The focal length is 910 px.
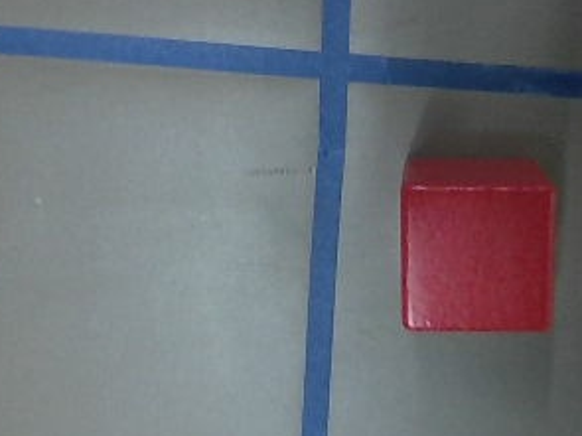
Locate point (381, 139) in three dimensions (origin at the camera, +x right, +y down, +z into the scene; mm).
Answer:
(28, -24, 277)

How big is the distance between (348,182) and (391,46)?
43 mm

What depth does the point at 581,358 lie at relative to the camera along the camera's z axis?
0.28m

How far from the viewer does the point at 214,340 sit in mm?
294

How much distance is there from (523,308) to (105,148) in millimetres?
134

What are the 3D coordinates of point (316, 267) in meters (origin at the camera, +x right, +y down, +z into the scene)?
(0.008, 0.015, 0.287)

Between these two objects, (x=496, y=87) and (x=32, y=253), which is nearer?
(x=496, y=87)

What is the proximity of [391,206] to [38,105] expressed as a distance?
0.361ft

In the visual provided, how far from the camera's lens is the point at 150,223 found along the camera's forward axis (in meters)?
0.29

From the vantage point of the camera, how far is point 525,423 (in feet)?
0.95

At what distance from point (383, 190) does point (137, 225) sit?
0.08 meters

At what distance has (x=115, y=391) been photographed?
30.3cm

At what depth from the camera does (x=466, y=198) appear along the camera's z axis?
250mm

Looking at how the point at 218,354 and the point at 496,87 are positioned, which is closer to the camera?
the point at 496,87

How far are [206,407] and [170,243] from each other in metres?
0.06

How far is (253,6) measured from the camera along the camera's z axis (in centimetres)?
27.0

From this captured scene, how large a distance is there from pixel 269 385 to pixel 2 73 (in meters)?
0.12

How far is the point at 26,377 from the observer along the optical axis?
1.006 feet

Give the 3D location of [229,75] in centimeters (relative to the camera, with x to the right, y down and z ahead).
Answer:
(-1.8, -4.2, 27.7)

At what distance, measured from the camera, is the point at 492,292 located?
0.25 m
